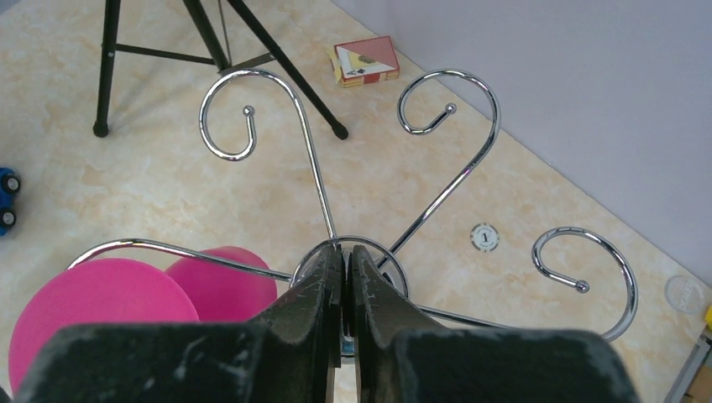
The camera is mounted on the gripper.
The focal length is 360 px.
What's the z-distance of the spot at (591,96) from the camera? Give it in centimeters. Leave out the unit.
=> 41.5
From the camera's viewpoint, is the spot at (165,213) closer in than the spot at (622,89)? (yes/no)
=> No.
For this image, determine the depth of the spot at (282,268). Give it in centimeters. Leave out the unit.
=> 48.9
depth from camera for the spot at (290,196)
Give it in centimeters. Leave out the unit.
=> 51.6
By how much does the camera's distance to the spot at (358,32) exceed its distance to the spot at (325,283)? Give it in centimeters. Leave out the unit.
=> 49.3
